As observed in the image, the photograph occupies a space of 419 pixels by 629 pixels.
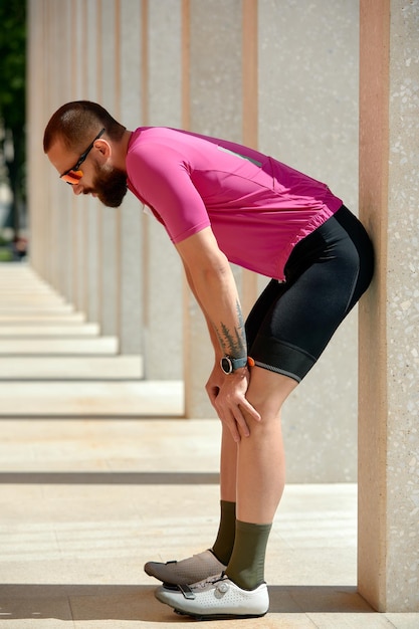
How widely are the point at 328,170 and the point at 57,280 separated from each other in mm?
23410

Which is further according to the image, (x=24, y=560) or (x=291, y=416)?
(x=291, y=416)

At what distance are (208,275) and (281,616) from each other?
4.11ft

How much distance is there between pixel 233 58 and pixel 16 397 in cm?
349

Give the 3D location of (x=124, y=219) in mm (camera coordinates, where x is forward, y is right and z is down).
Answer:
(14086, -926, -1030)

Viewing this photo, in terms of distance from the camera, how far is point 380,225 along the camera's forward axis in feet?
14.8

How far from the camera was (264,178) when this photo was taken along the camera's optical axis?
172 inches

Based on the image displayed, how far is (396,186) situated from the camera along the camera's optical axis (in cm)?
448

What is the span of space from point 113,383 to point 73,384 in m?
0.37

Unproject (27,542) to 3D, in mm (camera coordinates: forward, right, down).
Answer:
(5723, -801, 1003)

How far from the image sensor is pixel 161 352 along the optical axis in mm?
11977

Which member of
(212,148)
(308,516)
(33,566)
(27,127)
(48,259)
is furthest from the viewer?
(27,127)

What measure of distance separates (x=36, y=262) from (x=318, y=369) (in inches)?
1471

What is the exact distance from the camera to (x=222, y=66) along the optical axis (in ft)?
31.3

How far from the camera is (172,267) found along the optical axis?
1185 cm

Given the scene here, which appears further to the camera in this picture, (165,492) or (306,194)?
(165,492)

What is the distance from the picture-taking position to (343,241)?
4.44 meters

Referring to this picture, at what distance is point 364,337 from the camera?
471cm

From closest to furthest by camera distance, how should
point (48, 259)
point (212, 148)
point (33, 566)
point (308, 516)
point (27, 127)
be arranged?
point (212, 148)
point (33, 566)
point (308, 516)
point (48, 259)
point (27, 127)

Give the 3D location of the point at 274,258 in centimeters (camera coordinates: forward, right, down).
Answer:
(440, 22, -19)

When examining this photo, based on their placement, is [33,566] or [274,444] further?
[33,566]

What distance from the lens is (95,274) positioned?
20.3 meters

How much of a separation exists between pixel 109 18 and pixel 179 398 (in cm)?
704
